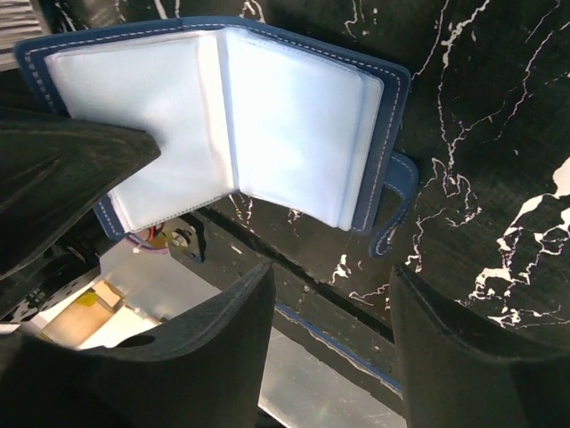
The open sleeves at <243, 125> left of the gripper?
yes

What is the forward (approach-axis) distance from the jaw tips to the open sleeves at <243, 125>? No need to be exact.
8 cm

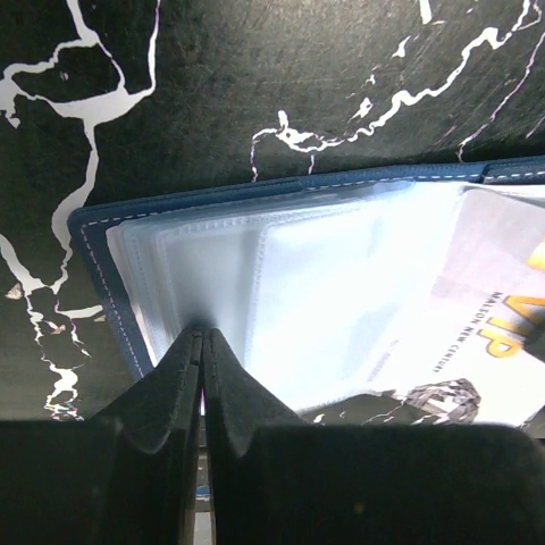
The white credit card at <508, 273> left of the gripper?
no

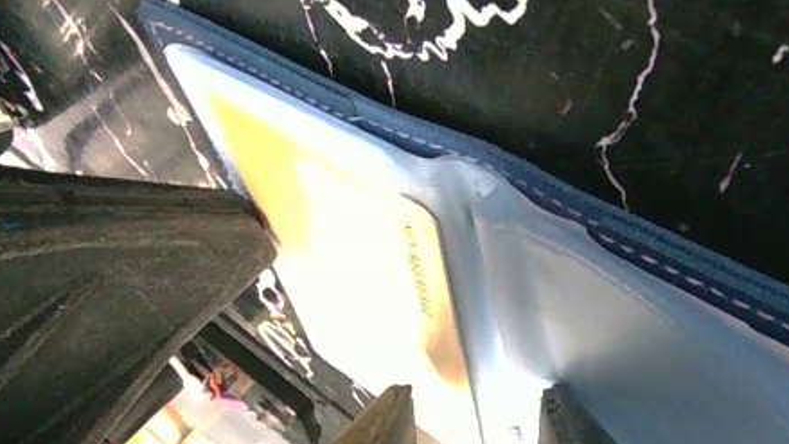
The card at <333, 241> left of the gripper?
yes

